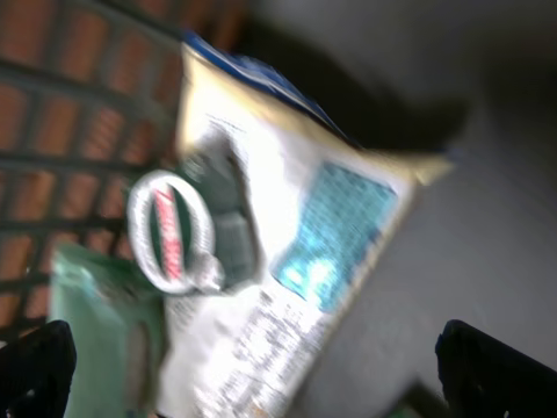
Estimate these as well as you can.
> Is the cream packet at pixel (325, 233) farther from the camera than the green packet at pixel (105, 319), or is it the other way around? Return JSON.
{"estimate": "green packet"}
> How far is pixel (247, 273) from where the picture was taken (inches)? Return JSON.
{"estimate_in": 6.8}
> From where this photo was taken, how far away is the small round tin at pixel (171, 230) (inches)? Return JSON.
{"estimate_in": 7.0}
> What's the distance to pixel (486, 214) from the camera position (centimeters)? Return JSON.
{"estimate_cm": 16.7}
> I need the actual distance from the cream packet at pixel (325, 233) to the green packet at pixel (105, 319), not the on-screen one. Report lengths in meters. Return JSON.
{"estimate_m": 0.121}
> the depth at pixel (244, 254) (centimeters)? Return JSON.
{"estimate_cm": 17.2}
